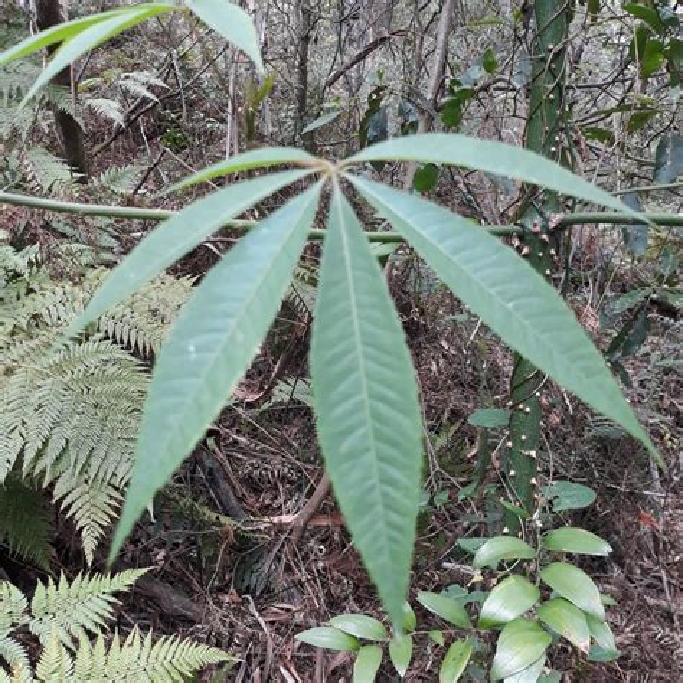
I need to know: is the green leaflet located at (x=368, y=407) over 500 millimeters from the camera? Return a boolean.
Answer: False
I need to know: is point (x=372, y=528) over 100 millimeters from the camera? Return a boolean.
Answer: True
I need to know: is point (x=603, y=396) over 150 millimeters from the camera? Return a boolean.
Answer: True
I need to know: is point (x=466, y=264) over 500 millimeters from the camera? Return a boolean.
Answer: False
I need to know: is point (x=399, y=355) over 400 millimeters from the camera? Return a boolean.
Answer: False
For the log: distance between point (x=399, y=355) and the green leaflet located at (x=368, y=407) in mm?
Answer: 19 millimeters
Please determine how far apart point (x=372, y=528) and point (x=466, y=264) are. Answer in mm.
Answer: 88 millimeters
